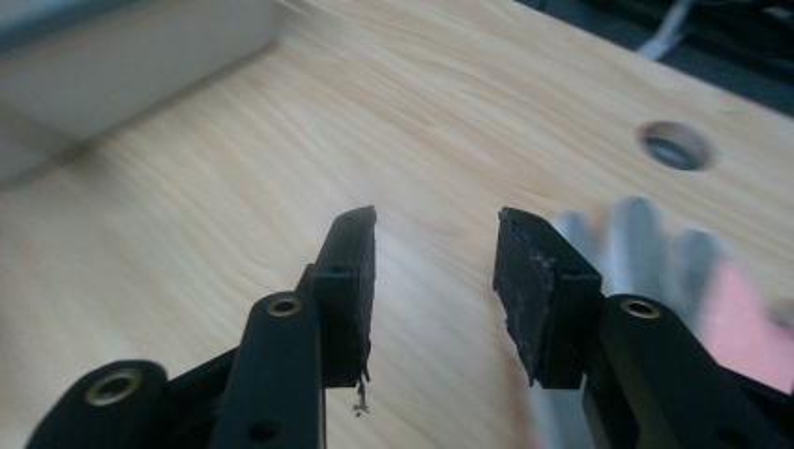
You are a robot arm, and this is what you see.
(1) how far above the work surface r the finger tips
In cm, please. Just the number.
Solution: 10.8
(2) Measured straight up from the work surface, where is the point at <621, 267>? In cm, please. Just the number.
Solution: 2.5
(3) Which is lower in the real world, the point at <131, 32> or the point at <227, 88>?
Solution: point at <227, 88>
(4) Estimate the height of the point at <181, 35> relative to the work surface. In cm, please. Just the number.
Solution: 4.5
